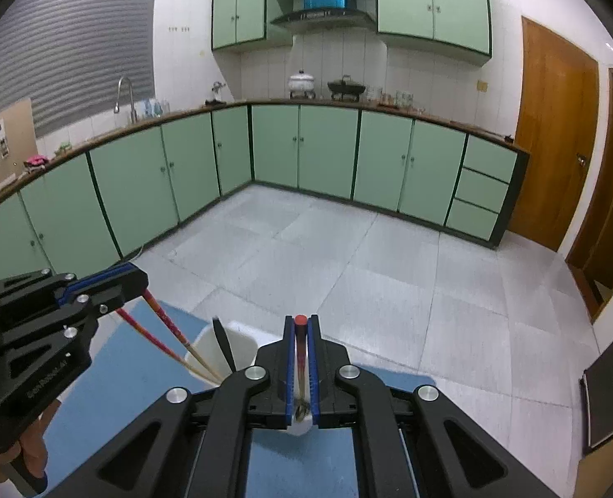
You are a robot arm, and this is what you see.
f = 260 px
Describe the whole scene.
A gripper holds a red-tipped stick over a white container on a blue surface, with another gripper and part of a hand at the left. Behind it is a kitchen with pale green cabinets, a dark-edged counter and a grey tiled floor. Two pots sit on the stove below a range hood, and there is a wooden door on the right.
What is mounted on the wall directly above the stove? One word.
Hood
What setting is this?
A home kitchen
Is the holder located at 242,341 more in the foreground than the spot at 265,148? True or false?
true
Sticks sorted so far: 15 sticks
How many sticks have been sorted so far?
So far, 15 sticks have been sorted.
What is the depth value of the spot at 461,233?
Around 1.63 meters.
